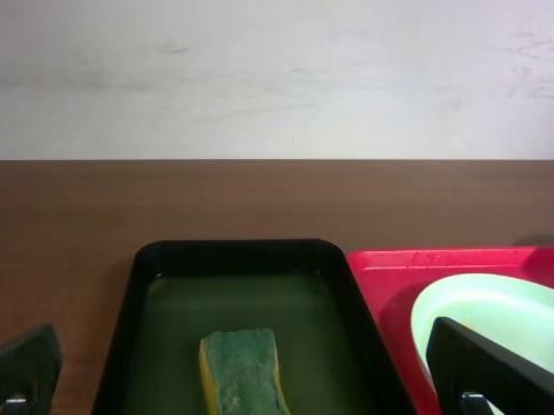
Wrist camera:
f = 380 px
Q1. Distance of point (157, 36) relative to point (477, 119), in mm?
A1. About 533 mm, straight-line.

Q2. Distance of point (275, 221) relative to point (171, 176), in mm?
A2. About 191 mm, straight-line.

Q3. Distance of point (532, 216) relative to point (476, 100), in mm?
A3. About 218 mm, straight-line.

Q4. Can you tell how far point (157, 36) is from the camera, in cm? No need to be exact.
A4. Point (157, 36) sits about 51 cm away.

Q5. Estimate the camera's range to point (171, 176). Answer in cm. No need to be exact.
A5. 55 cm, roughly.

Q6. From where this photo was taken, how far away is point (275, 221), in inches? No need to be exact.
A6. I'd say 18 in.

